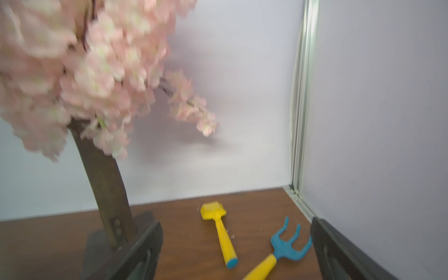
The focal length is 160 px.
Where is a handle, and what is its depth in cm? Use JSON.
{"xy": [229, 254], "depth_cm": 31.7}
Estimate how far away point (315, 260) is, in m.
0.324
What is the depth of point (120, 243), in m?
0.341
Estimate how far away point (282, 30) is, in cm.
46.6
